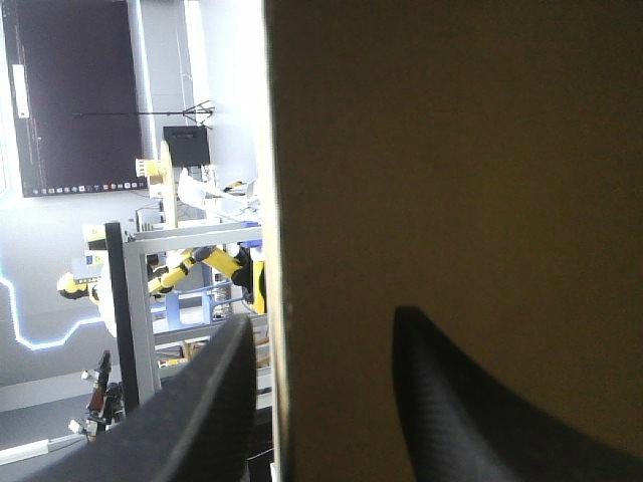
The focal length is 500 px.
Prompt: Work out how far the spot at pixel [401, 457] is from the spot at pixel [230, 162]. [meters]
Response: 4.195 meters

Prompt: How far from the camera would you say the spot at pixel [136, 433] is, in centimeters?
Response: 7.1 centimeters

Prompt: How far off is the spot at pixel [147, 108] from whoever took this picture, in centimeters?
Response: 492.1 centimeters

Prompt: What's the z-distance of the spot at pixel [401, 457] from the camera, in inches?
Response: 5.3 inches

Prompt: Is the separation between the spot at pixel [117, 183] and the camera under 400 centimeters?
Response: Nope

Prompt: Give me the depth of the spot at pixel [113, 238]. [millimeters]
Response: 1575 millimeters

